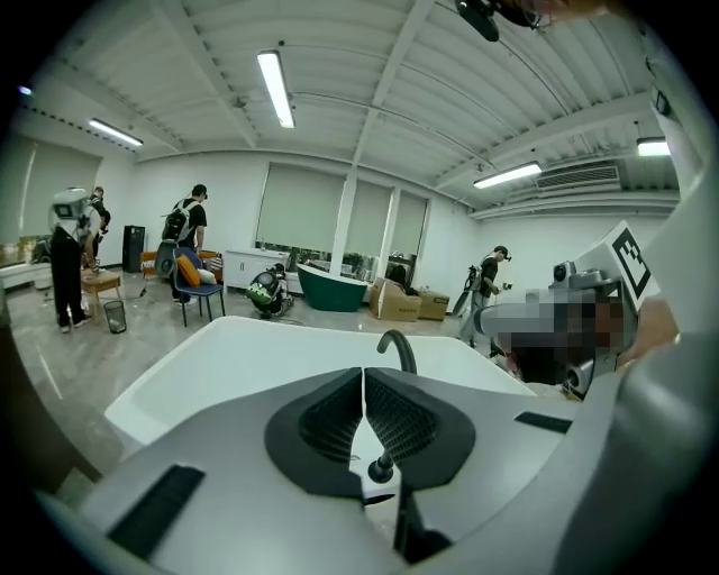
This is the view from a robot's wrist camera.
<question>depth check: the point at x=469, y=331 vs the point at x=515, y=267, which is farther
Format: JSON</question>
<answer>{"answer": "point at x=515, y=267"}</answer>
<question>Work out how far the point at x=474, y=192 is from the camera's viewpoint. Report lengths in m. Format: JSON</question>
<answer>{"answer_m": 2.8}</answer>
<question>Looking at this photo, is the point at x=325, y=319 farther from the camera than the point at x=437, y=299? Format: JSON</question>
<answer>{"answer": false}</answer>
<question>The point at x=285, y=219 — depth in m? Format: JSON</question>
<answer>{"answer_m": 2.9}</answer>
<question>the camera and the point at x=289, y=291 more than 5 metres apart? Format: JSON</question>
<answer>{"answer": false}</answer>
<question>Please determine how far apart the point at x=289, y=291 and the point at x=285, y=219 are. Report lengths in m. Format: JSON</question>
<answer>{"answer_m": 1.4}</answer>
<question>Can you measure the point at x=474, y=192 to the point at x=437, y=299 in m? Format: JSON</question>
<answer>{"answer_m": 2.4}</answer>
